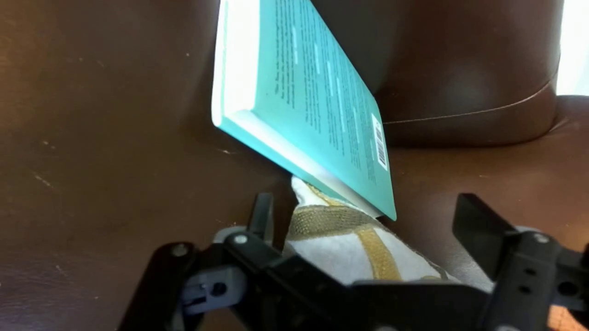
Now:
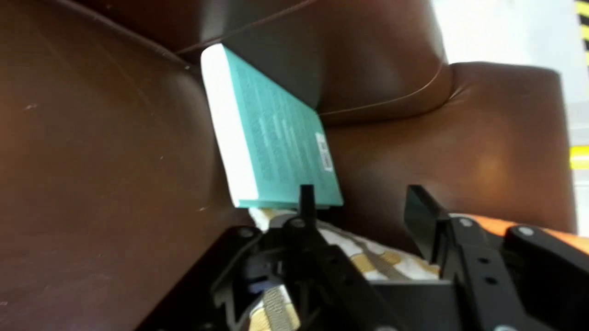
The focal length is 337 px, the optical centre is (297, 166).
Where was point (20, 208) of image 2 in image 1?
out of view
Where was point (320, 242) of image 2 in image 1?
on the gripper
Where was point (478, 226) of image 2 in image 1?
on the gripper
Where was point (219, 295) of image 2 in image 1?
on the gripper
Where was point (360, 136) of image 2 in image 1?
[428, 160]
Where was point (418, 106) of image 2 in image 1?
[511, 128]
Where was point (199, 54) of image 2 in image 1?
out of view
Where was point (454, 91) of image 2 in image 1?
[555, 124]
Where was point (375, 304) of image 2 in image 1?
on the gripper
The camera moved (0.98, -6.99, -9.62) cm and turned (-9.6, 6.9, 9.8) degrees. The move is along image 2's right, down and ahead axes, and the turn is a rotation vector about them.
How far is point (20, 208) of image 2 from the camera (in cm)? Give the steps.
Same point in image 1: out of view, so can't triangulate
Depth ≈ 18.3 cm
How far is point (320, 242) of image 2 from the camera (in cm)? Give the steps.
Same point in image 1: it moves with the camera, so can't triangulate
Depth ≈ 11.0 cm
